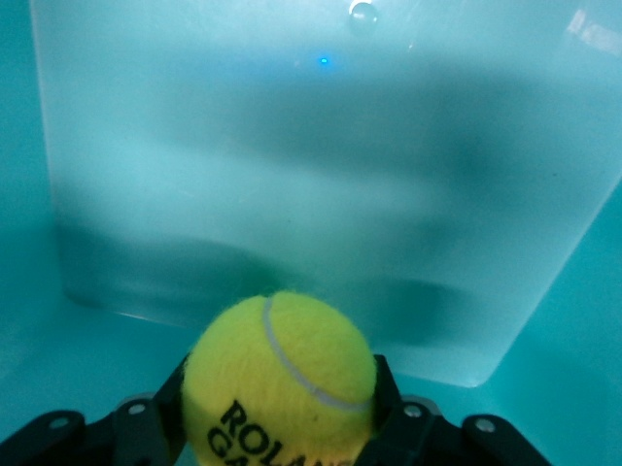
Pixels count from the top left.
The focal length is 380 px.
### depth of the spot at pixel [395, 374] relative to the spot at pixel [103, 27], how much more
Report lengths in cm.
7.1 centimetres

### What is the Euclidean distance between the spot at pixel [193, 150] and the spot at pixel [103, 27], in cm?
5.0 centimetres

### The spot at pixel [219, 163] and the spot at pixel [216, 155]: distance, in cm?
0.3 centimetres

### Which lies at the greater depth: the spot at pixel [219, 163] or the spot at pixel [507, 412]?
The spot at pixel [507, 412]

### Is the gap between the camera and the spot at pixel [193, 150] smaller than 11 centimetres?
No

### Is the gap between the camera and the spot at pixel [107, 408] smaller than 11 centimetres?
No

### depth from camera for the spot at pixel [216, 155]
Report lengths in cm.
15.0 centimetres

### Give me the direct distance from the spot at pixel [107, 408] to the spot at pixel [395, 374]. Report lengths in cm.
13.7 centimetres

